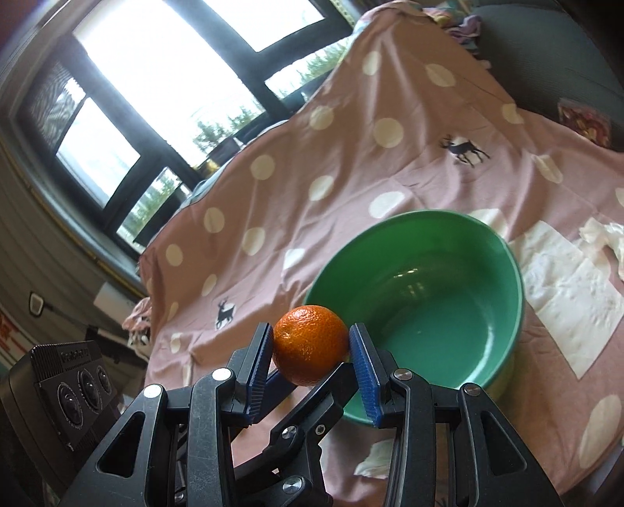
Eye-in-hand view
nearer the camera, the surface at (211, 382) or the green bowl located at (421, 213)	The surface at (211, 382)
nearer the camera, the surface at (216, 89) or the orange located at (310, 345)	The orange located at (310, 345)
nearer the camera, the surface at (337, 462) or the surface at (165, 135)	The surface at (337, 462)
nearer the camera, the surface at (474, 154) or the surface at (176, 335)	The surface at (474, 154)
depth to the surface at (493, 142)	0.310 m
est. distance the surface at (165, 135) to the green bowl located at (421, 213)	1.383 m
